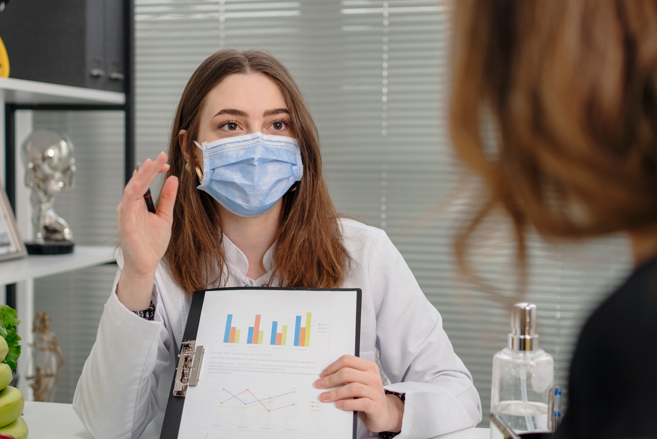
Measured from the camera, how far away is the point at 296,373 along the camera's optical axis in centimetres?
135

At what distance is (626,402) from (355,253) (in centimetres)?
133

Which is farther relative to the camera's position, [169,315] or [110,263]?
[110,263]

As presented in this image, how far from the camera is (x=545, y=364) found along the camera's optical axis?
1.29 metres

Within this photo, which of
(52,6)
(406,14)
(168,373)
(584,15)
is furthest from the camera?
(406,14)

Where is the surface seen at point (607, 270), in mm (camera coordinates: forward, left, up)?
(2933, -963, -177)

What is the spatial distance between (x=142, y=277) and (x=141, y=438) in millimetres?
293

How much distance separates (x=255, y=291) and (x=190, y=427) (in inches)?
10.9

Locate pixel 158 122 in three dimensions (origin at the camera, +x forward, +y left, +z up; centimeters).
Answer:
(321, 67, 38)

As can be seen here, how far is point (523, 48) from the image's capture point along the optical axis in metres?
0.52

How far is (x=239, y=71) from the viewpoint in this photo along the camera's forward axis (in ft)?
5.79

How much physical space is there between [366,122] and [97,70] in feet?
3.29

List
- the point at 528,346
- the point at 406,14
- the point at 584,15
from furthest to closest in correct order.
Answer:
1. the point at 406,14
2. the point at 528,346
3. the point at 584,15

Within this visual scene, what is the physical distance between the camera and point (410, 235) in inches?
122

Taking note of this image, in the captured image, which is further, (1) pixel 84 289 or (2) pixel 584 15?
(1) pixel 84 289

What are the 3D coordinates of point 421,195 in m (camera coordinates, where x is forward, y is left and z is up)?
(3.10, -0.34, 0.09)

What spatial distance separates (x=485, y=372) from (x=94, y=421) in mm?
1931

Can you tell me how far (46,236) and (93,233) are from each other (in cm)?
54

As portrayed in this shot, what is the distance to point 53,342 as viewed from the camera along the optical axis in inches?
113

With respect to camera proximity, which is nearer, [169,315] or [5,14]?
[169,315]

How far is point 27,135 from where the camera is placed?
3.17 m

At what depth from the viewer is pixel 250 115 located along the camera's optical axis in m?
1.72

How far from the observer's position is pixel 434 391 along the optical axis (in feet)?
4.93
